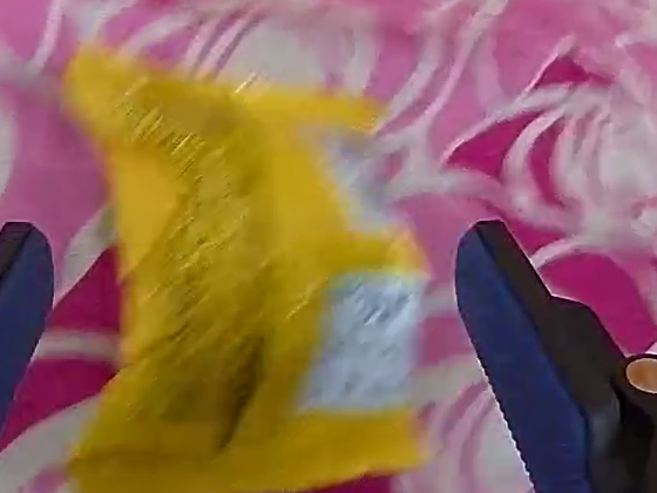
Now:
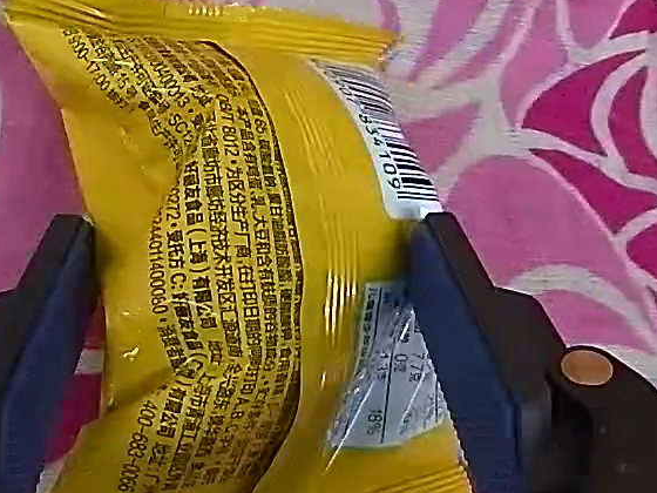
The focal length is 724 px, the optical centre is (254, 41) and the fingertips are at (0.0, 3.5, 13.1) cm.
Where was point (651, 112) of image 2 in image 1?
[568, 156]
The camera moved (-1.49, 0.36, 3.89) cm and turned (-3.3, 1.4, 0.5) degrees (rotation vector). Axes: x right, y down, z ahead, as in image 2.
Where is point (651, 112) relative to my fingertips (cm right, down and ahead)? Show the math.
In image 1: (568, 156)
Lens distortion: too large to triangulate
Estimated depth ≈ 17.9 cm
Right of the camera ≈ 11.0 cm
Down from the camera ≈ 2.0 cm
From the fingertips = (right, down, depth) − fingertips = (11.0, 2.0, 17.9) − (0.0, 3.5, 13.1) = (11.0, -1.5, 4.8) cm
Between the fingers? no
